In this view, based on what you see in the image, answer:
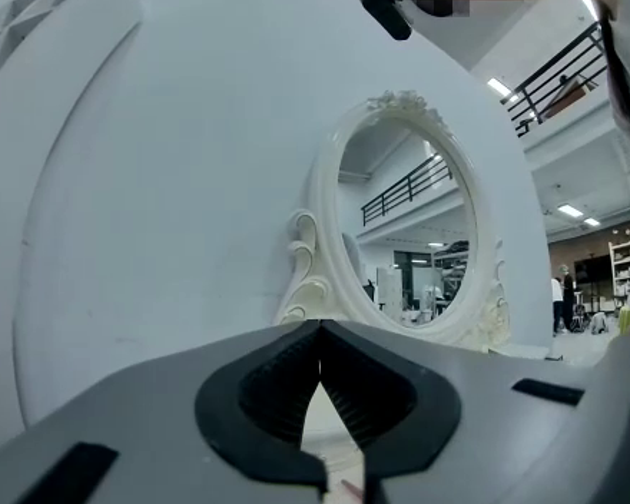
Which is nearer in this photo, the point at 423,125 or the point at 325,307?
the point at 325,307

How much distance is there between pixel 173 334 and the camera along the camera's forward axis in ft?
1.226

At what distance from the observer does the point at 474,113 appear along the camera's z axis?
0.701 m

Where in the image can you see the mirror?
[410,224]

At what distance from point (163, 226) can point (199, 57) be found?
51.9cm

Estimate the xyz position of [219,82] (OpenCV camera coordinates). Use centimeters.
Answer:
(-26.2, -44.7, 44.1)

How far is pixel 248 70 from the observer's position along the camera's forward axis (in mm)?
464

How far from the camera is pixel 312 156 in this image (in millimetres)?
475

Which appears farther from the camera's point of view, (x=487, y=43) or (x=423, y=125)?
(x=487, y=43)

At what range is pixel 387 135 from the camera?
54.5cm

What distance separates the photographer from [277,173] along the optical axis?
452 mm

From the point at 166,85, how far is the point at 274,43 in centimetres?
37.2

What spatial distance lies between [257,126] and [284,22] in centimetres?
54.6

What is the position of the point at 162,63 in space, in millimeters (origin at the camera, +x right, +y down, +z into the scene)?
(-457, -528, 403)

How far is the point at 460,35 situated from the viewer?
222.5 cm

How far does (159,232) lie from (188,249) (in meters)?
0.072

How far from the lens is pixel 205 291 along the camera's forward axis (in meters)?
0.397
